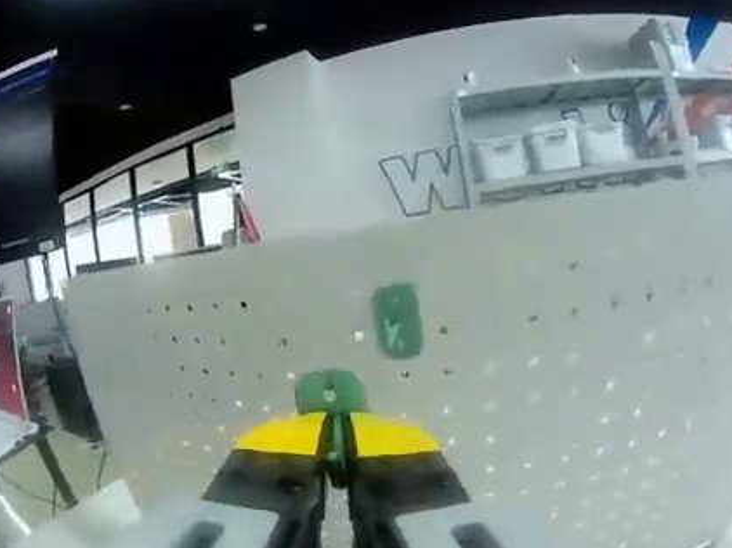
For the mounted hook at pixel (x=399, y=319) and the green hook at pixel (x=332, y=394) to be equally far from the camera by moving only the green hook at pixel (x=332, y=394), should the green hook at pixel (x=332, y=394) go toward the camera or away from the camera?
away from the camera
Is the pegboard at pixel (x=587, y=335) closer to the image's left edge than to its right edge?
no
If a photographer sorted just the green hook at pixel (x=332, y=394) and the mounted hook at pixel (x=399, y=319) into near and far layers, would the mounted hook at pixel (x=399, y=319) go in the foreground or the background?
the background
